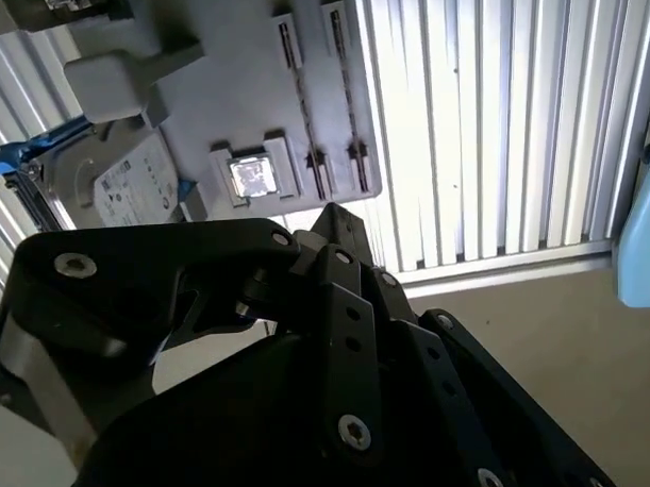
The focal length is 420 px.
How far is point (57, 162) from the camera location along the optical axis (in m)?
0.22

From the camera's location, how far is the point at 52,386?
2.56 inches

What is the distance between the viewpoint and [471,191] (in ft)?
1.25

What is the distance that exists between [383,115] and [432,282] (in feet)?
0.60

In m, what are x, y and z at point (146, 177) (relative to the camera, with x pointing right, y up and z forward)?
(-0.132, 0.049, 0.308)

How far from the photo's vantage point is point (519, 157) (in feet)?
1.20

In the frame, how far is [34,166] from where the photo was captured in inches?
8.22

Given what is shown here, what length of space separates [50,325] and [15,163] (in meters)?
0.17

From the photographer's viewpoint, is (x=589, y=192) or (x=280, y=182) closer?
(x=280, y=182)

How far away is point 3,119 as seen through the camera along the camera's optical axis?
1.135 feet

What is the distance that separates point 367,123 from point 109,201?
0.20 meters

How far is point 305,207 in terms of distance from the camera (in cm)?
38.3

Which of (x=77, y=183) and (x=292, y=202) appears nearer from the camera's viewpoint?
(x=77, y=183)

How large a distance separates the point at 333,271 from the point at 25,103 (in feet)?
1.18

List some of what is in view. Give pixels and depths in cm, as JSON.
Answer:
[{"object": "small square silver chip", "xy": [251, 175], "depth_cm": 35.3}, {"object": "holder", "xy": [235, 97], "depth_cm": 33.0}]

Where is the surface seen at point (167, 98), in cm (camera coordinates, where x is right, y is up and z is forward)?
(-12.5, 11.5, 33.0)

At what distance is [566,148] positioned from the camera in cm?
35.9

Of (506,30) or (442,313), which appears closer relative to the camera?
(442,313)
